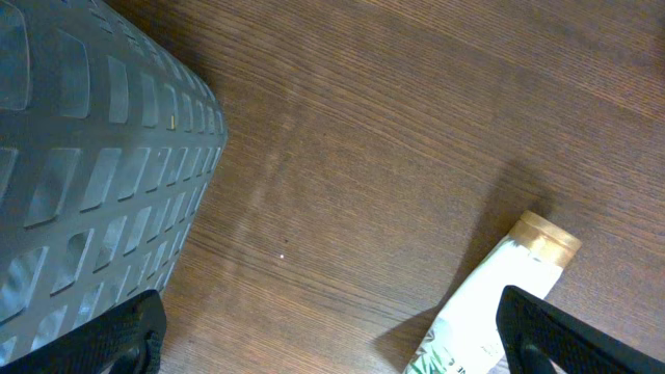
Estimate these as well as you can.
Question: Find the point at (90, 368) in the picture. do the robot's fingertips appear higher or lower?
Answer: higher

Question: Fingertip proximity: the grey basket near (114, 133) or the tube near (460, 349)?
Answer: the grey basket

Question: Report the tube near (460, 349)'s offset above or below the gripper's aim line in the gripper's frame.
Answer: down: 7.1 inches

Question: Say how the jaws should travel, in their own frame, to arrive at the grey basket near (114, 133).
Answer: left: 3.2 inches, then up: 1.4 inches, then forward: 2.0 inches

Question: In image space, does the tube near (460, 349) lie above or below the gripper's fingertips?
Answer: below

